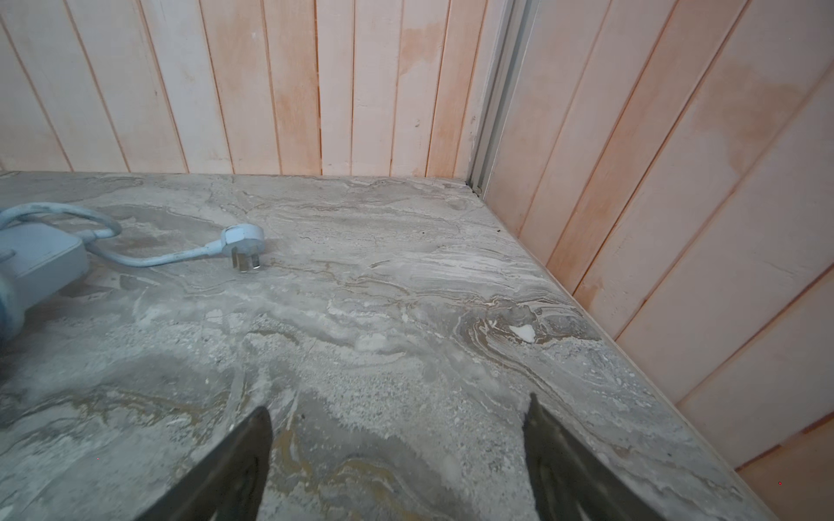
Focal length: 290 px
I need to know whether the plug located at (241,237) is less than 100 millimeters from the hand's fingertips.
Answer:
No
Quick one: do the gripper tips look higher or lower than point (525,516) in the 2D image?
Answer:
Higher
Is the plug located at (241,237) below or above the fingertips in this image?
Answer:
Above
